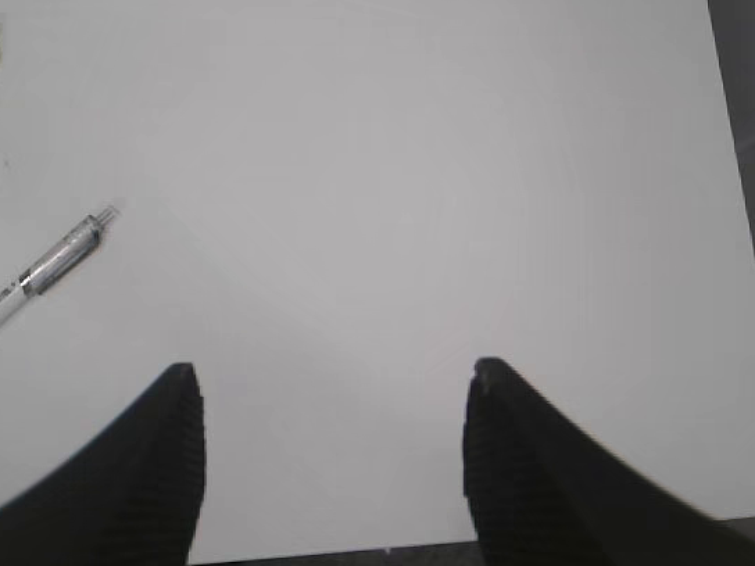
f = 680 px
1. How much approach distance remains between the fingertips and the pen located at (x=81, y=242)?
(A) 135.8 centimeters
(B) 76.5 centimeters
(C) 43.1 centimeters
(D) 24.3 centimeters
D
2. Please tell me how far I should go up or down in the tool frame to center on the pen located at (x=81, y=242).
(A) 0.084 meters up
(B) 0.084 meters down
B
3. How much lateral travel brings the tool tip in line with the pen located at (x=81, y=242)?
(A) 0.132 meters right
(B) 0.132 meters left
B
